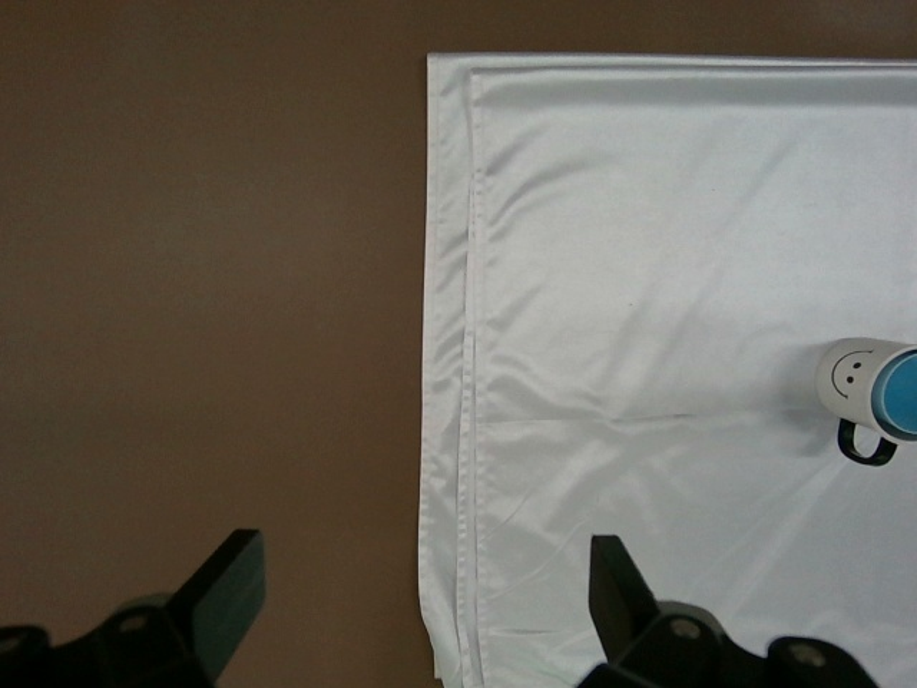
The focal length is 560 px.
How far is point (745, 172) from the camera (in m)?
0.556
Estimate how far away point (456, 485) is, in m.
0.604
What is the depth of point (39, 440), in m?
0.602
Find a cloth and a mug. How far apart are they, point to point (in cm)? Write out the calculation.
Cloth: pixel (661, 230), depth ≈ 56.4 cm
Mug: pixel (864, 376), depth ≈ 51.2 cm
Difference in the image plane ≈ 22.6 cm
Depth difference = 56.4 - 51.2 = 5.2 cm
Total distance = √(difference in the image plane² + depth difference²) = √(22.6² + 5.2²) = 23.2 cm
